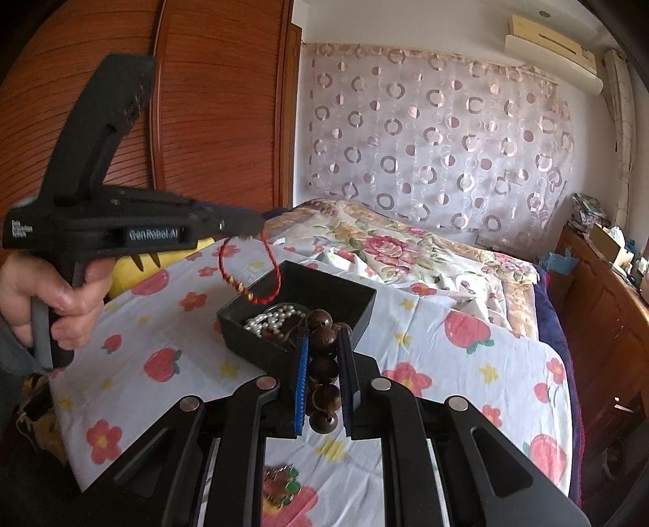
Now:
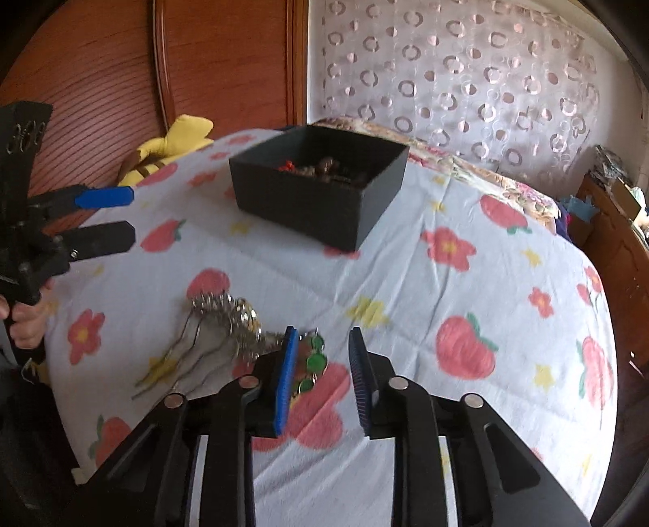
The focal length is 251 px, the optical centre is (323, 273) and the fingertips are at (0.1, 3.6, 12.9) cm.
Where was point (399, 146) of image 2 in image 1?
[371, 288]
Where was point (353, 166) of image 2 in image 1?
[333, 307]
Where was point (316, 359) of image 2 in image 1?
[292, 485]
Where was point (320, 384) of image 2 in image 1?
[295, 500]
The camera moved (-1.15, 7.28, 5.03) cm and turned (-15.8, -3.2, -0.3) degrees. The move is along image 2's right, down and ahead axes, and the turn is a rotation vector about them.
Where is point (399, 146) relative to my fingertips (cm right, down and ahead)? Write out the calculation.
Match in image 1: (371, 288)
Lens distortion: too large to triangulate
Estimated depth: about 22.2 cm
Right of the camera: about 7.7 cm
Down from the camera: about -12.9 cm
Offset = (right, down, depth) - fingertips = (7.7, -12.9, 22.2) - (0.1, 3.6, 12.9) = (7.6, -16.5, 9.3) cm
Is that point where the fingertips would close? no
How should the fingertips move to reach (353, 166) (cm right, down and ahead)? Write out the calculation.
Match in image 1: (333, 307)
Lens distortion: too large to triangulate
Estimated depth: about 26.0 cm
Right of the camera: about 3.3 cm
Down from the camera: about -12.0 cm
Offset = (right, down, depth) - fingertips = (3.3, -12.0, 26.0) - (0.1, 3.6, 12.9) = (3.2, -15.6, 13.1) cm
Is that point where the fingertips would close? no
